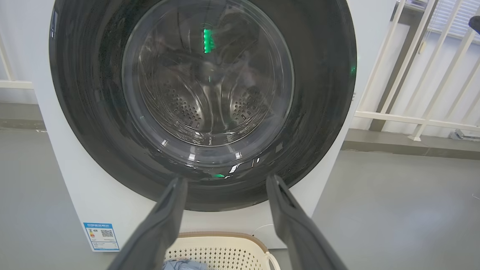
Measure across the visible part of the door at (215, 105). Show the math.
Physical size ≈ 44.2 cm
Opposite edges: (60, 105), (349, 105)
Apparent size = 349 − 60 = 289 px
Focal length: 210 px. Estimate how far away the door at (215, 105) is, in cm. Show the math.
Distance from the camera = focal length × physical size ÷ apparent size = 210 × 44.2 ÷ 289 = 32.1 cm
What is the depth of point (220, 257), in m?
0.494
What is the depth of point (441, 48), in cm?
101.9
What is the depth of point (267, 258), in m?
0.433
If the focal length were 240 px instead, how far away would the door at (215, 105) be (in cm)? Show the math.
Distance from the camera = focal length × physical size ÷ apparent size = 240 × 44.2 ÷ 289 = 36.7 cm
